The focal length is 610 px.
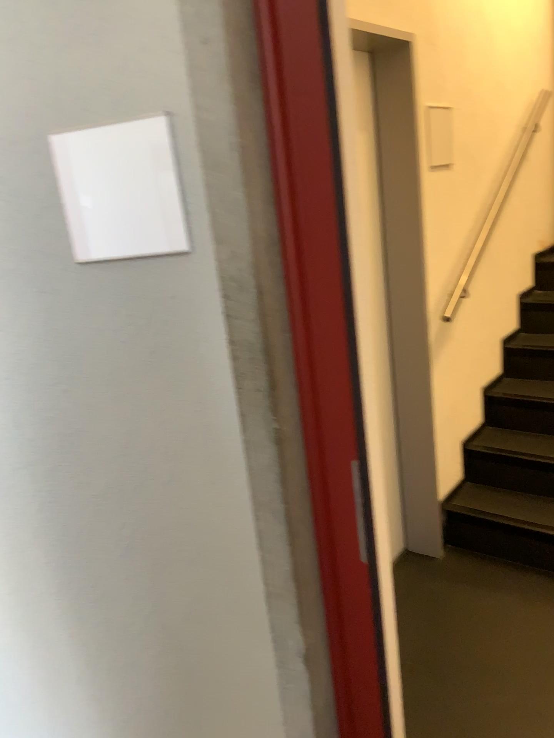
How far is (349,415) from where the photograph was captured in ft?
3.74

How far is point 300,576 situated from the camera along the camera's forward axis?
44.8 inches

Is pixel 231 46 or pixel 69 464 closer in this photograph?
pixel 231 46

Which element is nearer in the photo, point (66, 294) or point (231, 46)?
point (231, 46)

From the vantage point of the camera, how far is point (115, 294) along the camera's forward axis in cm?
106

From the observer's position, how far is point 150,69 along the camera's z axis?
3.07 feet

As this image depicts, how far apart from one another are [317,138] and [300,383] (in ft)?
1.35

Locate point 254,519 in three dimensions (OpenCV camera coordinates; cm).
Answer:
(-4, 28, 108)

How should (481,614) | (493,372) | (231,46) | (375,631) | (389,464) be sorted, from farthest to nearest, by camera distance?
(493,372), (389,464), (481,614), (375,631), (231,46)

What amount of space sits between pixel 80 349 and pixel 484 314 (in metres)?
2.34

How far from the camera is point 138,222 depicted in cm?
101

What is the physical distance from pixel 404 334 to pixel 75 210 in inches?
63.8

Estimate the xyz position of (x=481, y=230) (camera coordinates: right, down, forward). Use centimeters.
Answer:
(100, -63, 297)

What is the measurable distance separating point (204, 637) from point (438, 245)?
5.86ft

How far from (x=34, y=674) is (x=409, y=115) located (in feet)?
6.65

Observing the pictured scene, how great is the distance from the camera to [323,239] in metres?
1.03

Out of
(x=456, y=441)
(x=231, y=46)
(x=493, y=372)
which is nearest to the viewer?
(x=231, y=46)

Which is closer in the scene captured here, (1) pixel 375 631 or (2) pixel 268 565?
(2) pixel 268 565

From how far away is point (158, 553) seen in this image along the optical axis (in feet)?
3.95

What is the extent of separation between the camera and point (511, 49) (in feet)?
9.88

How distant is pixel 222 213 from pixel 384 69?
152 cm

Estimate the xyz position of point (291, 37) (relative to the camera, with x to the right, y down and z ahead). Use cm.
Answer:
(2, -50, 94)

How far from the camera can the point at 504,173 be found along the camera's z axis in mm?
3002
